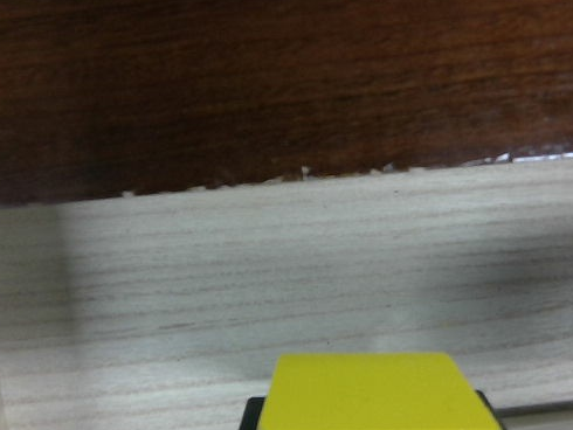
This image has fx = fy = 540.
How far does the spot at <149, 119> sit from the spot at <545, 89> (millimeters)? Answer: 102
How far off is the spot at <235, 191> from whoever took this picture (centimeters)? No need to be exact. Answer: 22
